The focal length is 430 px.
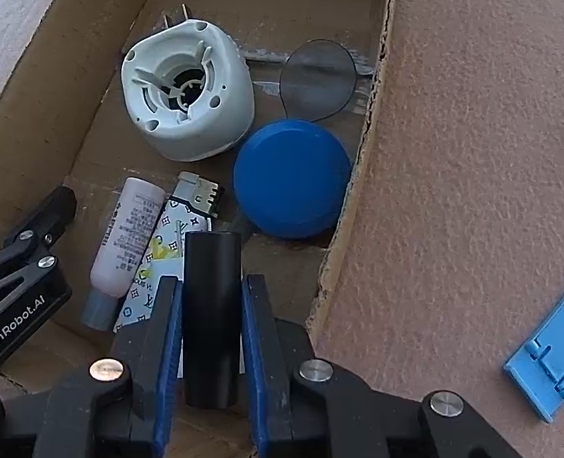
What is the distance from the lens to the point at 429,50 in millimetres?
200

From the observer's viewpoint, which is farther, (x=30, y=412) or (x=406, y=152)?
(x=406, y=152)

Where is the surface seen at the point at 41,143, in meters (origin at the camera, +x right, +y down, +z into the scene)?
(-0.127, -0.043, 0.196)

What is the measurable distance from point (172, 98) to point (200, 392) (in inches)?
4.80

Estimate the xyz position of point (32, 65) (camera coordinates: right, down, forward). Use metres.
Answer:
(-0.126, -0.082, 0.178)

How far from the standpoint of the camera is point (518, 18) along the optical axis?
194 millimetres

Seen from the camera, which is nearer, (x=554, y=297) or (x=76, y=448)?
(x=76, y=448)

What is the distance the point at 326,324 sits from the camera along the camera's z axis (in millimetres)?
178

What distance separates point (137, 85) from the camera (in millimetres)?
166

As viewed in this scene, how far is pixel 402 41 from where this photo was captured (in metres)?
0.20

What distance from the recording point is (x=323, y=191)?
0.17m

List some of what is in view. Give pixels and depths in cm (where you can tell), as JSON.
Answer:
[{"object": "blue round lid", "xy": [292, 169], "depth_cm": 17.0}, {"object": "black cylinder", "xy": [210, 307], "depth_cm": 11.4}, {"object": "pink tube", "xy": [126, 238], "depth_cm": 17.6}, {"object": "cardboard box", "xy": [371, 84]}]

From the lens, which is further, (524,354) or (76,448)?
(524,354)

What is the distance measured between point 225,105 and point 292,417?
4.73 inches

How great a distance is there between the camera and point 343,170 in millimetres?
172

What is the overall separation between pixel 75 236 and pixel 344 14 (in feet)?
0.61

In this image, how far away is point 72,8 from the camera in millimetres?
190

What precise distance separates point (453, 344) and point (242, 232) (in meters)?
0.10
